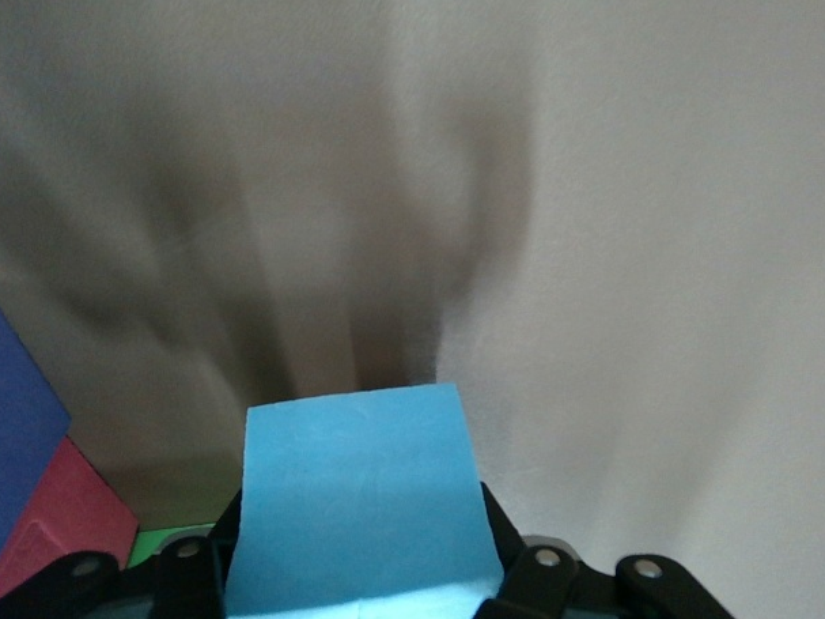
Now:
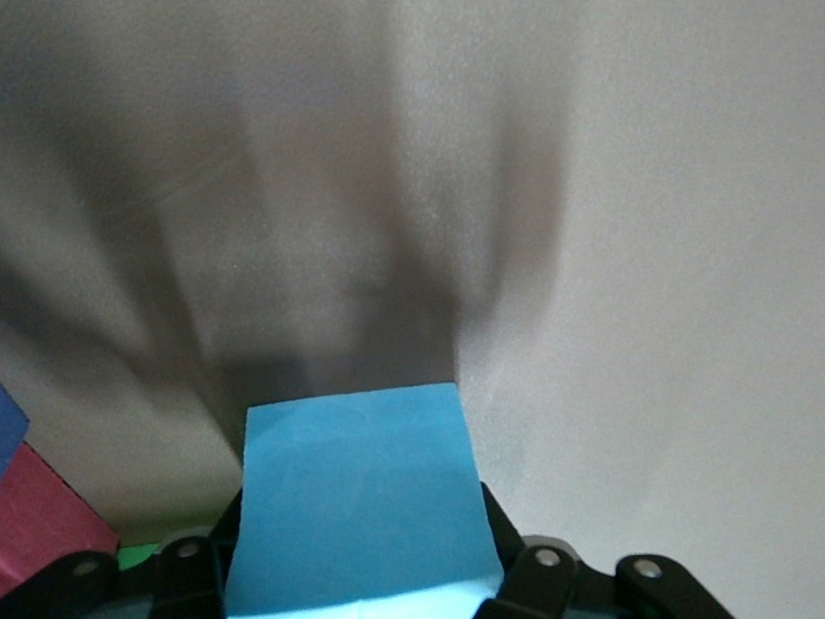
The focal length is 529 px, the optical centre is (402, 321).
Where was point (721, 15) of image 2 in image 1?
[598, 109]
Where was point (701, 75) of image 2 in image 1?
[590, 151]
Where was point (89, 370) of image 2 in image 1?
[120, 376]
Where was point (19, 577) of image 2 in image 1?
[60, 545]
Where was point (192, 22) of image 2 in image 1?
[204, 122]
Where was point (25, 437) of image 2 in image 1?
[67, 431]
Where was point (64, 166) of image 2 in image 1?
[109, 222]
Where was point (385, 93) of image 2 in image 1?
[346, 167]
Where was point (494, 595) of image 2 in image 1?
on the gripper
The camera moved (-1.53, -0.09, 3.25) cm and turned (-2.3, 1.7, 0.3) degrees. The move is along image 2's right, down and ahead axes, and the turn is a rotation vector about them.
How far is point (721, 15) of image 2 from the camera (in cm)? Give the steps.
Match in image 1: (598, 109)
Lens distortion: small
Without the rotation = (598, 109) rotated by (2.3, -1.7, -0.3) degrees = (582, 85)
Disparity in x = 582 - 721 = -139 px
Pixels from centre = 582 - 402 = 180 px
Depth = (focal length * move right - pixels from centre * move ahead) / disparity = (529 * (-1.53) - 180 * 3.25) / (-139) = (-809.37 - 585) / (-139) = -1394.37 / (-139) = 10.0 cm
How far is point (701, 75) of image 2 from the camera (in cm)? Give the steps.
Match in image 1: (590, 151)
Lens distortion: small
Without the rotation = (590, 151) rotated by (2.3, -1.7, -0.3) degrees = (574, 128)
Disparity in x = 574 - 701 = -127 px
Pixels from centre = 574 - 402 = 172 px
Depth = (focal length * move right - pixels from centre * move ahead) / disparity = (529 * (-1.53) - 172 * 3.25) / (-127) = (-809.37 - 559) / (-127) = -1368.37 / (-127) = 10.8 cm
